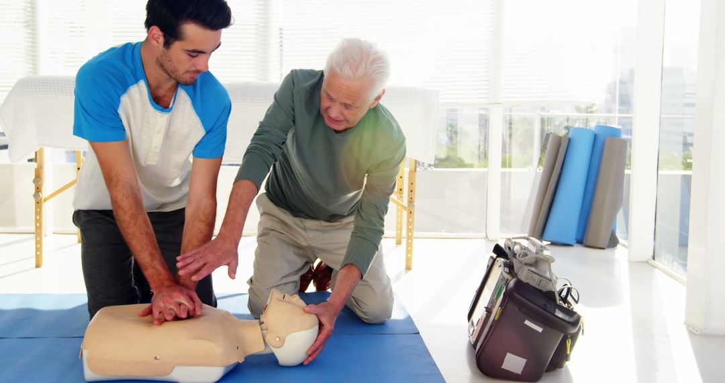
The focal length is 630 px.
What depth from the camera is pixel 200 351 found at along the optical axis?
159 cm

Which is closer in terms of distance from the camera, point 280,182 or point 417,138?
point 280,182

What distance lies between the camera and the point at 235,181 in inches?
72.4

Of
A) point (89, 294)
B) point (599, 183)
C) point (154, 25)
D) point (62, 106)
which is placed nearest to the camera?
point (154, 25)

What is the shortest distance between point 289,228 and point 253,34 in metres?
2.28

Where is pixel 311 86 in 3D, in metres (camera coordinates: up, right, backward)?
(0.34, -0.17, -2.05)

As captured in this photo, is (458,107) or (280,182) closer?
(280,182)

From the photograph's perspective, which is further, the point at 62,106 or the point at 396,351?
the point at 62,106

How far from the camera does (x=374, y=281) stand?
227 cm

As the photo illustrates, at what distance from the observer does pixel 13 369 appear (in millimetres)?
1668

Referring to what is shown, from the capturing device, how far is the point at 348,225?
239 centimetres

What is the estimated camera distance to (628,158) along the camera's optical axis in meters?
3.93

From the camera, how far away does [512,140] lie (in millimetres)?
4199

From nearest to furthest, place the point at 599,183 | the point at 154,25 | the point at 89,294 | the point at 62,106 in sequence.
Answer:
the point at 154,25 → the point at 89,294 → the point at 62,106 → the point at 599,183

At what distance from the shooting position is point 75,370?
5.49ft

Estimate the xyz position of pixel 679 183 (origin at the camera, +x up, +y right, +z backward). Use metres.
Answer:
(0.04, 1.66, -3.32)

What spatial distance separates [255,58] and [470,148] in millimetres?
1568

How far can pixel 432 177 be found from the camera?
14.1 ft

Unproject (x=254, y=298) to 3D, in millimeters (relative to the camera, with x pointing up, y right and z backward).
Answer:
(-383, -391, -2285)

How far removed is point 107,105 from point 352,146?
2.45 feet

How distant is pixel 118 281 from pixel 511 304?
1243mm

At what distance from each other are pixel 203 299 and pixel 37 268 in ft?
4.68

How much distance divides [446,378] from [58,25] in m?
3.48
